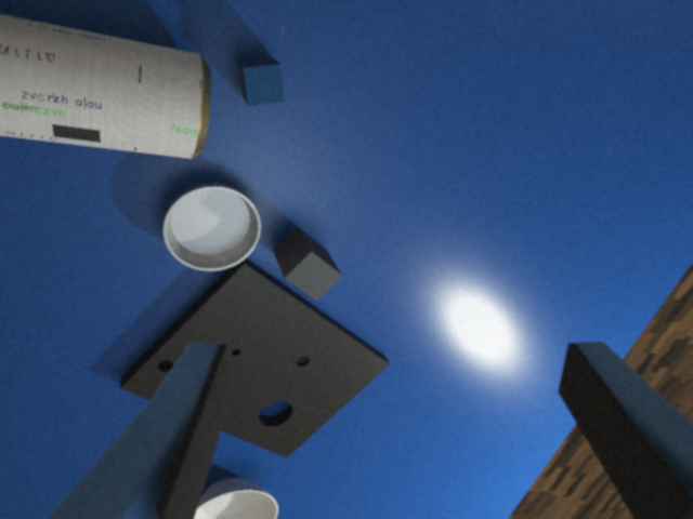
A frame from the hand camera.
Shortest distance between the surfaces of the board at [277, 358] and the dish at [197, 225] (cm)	0.6 centimetres
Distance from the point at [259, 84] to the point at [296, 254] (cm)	11.0 centimetres
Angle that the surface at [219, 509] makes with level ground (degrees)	0 deg
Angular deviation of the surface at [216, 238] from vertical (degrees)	90 deg
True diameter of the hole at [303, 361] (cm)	1.1 centimetres
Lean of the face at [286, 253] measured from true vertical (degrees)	0 deg
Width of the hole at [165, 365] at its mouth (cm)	1.1 centimetres
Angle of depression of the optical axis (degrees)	53 deg
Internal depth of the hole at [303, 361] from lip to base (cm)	0.4 centimetres
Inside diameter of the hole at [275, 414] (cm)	2.9 centimetres
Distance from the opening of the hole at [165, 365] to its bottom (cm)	0.7 centimetres
